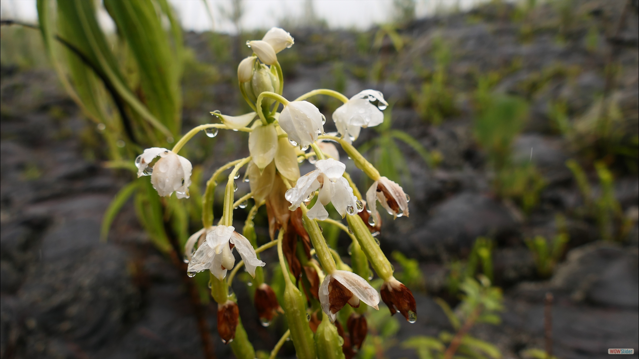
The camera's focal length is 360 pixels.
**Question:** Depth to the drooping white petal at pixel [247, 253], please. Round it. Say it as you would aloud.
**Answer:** twelve centimetres

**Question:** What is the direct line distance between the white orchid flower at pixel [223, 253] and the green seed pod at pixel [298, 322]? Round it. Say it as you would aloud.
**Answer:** four centimetres

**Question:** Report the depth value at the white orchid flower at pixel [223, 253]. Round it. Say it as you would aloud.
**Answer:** twelve centimetres

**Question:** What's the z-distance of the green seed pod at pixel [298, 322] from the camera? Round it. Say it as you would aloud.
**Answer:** thirteen centimetres

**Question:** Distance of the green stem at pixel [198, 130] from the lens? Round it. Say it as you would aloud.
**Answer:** fourteen centimetres

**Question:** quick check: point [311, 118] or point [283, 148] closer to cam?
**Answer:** point [311, 118]

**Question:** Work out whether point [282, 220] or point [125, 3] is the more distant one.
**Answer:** point [125, 3]

